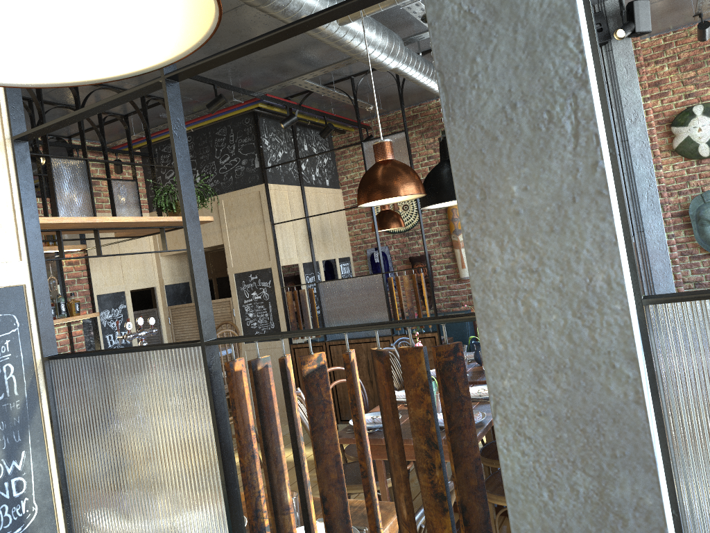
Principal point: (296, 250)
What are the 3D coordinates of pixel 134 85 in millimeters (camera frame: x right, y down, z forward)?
(-1367, -1392, 5138)

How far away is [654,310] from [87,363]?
4.61 feet

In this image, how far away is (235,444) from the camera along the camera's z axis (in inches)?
233

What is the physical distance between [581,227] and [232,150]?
5878 millimetres

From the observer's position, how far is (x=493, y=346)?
1003mm

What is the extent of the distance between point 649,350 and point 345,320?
5.03m

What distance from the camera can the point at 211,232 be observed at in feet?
22.3

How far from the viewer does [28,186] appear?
1.85 metres

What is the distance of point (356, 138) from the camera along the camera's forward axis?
305 inches

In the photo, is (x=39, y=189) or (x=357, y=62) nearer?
(x=357, y=62)

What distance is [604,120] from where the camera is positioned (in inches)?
40.1

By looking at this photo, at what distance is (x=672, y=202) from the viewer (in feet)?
19.8

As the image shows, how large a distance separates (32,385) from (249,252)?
4777mm

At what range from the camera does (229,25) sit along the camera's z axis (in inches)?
167

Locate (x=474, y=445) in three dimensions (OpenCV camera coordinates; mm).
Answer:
(348, 381, 1192)

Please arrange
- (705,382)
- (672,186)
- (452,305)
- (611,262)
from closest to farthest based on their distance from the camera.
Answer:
(611,262), (705,382), (672,186), (452,305)

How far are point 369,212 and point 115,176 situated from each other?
10.2 ft

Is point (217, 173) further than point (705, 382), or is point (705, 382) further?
point (217, 173)

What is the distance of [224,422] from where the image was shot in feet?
4.95

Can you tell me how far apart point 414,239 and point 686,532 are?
21.3 feet

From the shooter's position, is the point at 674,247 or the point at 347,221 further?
the point at 347,221

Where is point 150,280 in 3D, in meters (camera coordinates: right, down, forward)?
(-1.71, 0.34, 7.12)

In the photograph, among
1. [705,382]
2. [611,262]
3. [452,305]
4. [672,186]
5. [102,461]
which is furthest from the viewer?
[452,305]
